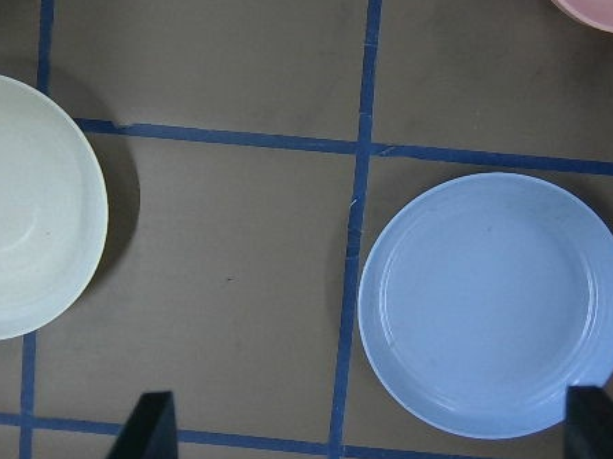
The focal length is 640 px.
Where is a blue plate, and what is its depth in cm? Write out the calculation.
Position in the image: (495, 305)
Endpoints: (495, 173), (495, 439)
Size in pixels = 439 − 173 = 266 px
Actual size ≈ 20.4 cm
Distance from the camera = focal length × actual size ÷ size in pixels = 640 × 20.4 ÷ 266 = 49.1 cm
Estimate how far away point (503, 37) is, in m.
0.475
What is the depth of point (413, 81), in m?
0.479
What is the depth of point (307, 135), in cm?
48.4
